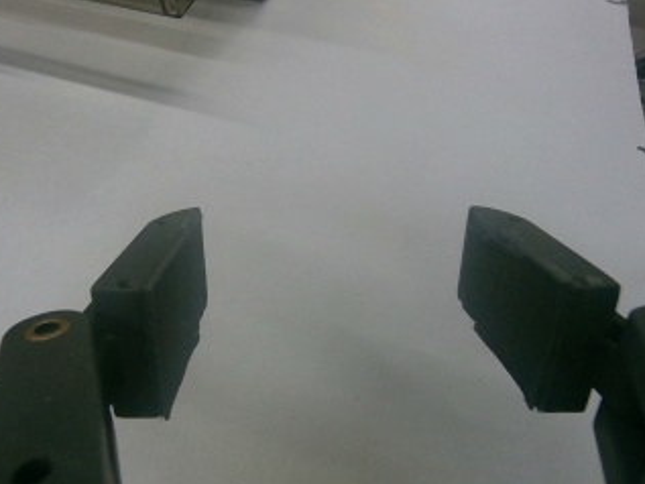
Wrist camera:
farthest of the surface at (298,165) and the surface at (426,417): surface at (298,165)
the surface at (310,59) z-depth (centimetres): 21.6
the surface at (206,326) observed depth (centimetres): 13.5
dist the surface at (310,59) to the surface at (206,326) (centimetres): 14.4
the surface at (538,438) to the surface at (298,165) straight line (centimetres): 12.0
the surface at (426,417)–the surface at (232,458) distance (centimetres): 5.3
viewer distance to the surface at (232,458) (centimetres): 11.5
